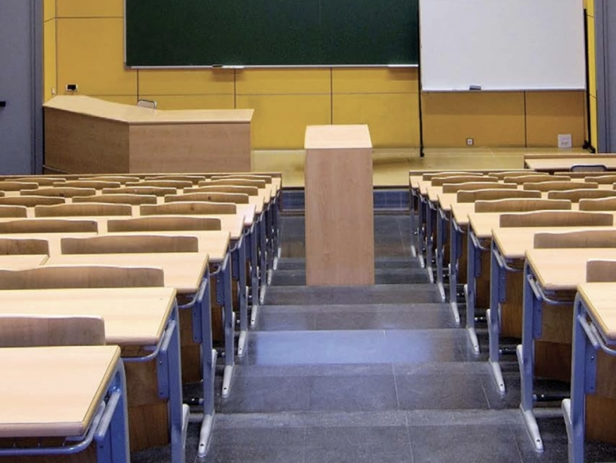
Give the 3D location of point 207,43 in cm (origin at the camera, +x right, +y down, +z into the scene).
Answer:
(-129, -242, 1437)

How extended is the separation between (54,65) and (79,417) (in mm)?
11657

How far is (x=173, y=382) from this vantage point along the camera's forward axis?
151 inches

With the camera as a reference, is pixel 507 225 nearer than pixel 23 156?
Yes

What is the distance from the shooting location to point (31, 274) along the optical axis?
3954mm

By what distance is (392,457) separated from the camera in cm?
409

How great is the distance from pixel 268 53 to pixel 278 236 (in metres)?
4.53

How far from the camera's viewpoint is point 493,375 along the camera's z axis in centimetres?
517

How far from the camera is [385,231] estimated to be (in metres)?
10.9

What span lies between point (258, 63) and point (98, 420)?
11.9 metres

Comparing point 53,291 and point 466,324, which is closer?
point 53,291

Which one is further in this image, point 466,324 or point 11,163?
point 11,163

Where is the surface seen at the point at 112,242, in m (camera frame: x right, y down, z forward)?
(-0.85, 0.05, 4.87)

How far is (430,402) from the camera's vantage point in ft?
15.8

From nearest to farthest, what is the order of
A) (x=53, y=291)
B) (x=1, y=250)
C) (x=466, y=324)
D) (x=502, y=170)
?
(x=53, y=291) < (x=1, y=250) < (x=466, y=324) < (x=502, y=170)

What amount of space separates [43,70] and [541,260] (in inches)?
370

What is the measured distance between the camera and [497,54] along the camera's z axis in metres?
13.8

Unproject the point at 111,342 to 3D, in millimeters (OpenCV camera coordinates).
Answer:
(-563, 316, 3205)

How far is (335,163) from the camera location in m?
7.88

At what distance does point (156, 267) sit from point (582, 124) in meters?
11.2

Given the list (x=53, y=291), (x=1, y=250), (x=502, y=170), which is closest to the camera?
(x=53, y=291)

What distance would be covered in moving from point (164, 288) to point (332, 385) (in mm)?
1523

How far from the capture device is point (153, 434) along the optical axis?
397 centimetres
